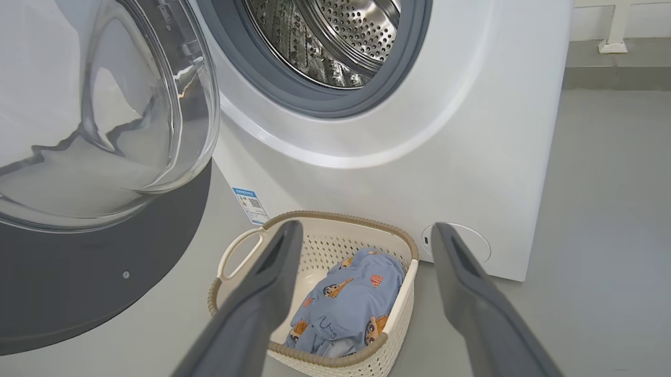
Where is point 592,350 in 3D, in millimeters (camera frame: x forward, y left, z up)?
(401, -334, -213)

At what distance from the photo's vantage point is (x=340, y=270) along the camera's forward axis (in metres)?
0.498

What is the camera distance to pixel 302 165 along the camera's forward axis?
0.542m

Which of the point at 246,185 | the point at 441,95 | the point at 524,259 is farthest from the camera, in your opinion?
the point at 246,185

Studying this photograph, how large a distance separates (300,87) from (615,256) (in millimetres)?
568

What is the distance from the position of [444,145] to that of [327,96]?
0.182 metres

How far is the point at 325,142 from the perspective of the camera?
508 mm

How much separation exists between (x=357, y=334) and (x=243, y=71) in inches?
15.66

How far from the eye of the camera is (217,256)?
747 millimetres

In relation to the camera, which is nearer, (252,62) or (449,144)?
(449,144)

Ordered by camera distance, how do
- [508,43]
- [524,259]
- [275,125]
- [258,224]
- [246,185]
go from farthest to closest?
[258,224]
[246,185]
[275,125]
[524,259]
[508,43]

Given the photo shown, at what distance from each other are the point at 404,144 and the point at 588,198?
0.431 meters

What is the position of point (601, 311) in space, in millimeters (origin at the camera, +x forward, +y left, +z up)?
(435, -376, -175)

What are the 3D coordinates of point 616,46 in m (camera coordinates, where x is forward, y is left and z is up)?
(0.842, -0.796, 0.403)

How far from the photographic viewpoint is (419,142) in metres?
0.409

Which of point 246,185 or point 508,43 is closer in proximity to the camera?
point 508,43

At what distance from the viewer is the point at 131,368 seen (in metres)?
0.582

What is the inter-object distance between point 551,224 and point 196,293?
2.285 feet

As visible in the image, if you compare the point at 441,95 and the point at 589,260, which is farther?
the point at 589,260

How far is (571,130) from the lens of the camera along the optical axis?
2.515 ft

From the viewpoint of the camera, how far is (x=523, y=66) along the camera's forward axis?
0.292m

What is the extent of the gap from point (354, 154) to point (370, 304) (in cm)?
21.3

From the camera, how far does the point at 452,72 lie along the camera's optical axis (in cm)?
34.6
